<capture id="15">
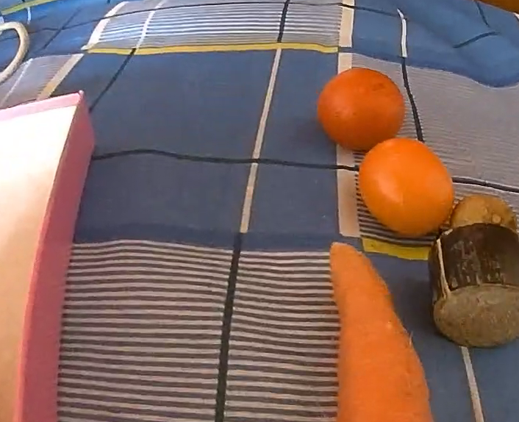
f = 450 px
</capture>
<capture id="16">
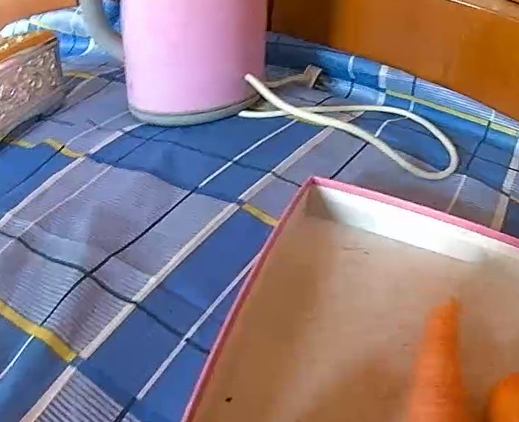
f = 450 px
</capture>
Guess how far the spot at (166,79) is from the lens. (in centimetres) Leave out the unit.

41.5

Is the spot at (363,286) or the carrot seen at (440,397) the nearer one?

carrot seen at (440,397)

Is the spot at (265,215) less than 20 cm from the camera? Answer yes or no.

No.

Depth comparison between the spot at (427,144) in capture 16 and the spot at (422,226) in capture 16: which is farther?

spot at (427,144) in capture 16

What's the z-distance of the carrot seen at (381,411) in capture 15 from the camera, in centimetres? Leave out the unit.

9.9

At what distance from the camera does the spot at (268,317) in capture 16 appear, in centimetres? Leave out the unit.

23.1

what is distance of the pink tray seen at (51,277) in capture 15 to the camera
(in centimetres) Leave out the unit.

13.5

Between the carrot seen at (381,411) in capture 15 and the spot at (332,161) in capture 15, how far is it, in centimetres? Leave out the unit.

12.5

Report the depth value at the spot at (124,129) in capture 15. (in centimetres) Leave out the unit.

22.0

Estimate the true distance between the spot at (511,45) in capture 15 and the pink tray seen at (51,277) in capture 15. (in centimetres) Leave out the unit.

30.6

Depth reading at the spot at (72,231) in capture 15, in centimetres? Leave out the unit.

16.9

